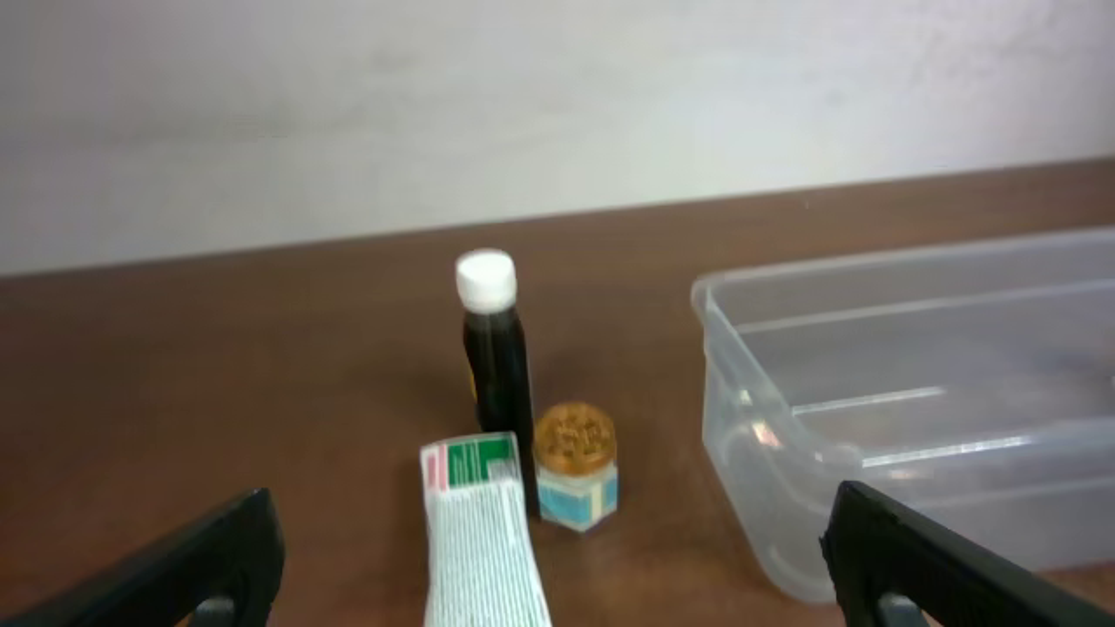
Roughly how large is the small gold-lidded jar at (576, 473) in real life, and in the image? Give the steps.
Physical size: about 6.1 cm
Endpoints: (573, 402), (579, 529)
Apparent size = sqrt((579 - 573)^2 + (529 - 402)^2) = 127 px
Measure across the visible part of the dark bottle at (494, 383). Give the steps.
Physical size: about 2.9 cm
Endpoints: (475, 386), (529, 379)
Apparent size = sqrt((529 - 475)^2 + (386 - 379)^2) = 54 px
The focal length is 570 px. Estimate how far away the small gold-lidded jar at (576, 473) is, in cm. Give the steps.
Distance = focal length * physical size / apparent size = 570 * 6.1 / 127 = 27.4 cm
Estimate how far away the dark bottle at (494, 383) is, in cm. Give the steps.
Distance = focal length * physical size / apparent size = 570 * 2.9 / 54 = 30.6 cm
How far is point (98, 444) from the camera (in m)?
0.352
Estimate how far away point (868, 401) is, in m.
0.342
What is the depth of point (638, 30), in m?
0.540
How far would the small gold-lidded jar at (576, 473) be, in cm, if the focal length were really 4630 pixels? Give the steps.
Distance = focal length * physical size / apparent size = 4630 * 6.1 / 127 = 222.4 cm
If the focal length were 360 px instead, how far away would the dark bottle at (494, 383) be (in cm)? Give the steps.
Distance = focal length * physical size / apparent size = 360 * 2.9 / 54 = 19.3 cm
